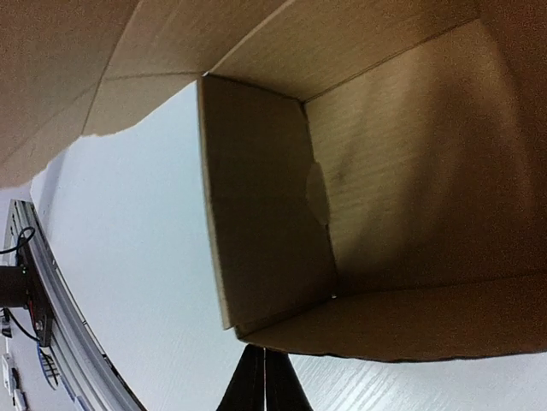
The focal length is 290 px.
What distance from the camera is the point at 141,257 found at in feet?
0.70

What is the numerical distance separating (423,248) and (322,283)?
0.05 meters

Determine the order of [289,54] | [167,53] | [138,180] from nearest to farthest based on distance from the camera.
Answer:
[167,53], [289,54], [138,180]

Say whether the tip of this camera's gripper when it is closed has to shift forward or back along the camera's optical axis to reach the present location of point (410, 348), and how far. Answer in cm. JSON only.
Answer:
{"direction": "back", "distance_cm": 2.8}

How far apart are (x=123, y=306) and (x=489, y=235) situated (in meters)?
0.26

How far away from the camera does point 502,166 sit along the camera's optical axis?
9.3 centimetres

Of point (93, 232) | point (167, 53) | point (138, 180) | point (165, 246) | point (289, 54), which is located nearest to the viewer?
point (167, 53)

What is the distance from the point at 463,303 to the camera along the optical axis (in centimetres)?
8.1

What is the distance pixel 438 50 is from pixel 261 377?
146 millimetres

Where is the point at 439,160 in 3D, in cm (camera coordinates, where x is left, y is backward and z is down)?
(-7.2, -10.8, -1.9)

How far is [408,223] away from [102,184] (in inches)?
10.54

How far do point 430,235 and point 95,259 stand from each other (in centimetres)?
28.1

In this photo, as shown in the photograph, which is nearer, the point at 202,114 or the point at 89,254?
the point at 202,114

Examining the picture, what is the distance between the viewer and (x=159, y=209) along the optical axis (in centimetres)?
20.7

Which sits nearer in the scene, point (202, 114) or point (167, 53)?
point (167, 53)

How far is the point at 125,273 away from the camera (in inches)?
8.76

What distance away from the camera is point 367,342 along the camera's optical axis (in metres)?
0.07

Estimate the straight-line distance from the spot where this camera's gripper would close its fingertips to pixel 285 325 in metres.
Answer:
0.01

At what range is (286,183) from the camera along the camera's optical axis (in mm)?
124

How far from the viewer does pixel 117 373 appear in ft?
0.73

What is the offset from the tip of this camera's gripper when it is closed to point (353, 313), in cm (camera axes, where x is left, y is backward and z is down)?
(-3.3, -0.8, -1.2)

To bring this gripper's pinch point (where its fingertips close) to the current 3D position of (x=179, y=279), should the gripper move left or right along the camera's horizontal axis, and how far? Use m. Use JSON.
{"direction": "left", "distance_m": 0.058}

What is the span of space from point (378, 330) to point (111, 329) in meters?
0.24

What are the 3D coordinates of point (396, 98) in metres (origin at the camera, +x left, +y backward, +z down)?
(-0.058, -0.118, -0.048)

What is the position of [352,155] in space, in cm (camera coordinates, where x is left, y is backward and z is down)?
(-3.9, -13.0, -2.3)

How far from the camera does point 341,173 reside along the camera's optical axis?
13.3 cm

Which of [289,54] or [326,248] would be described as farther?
[326,248]
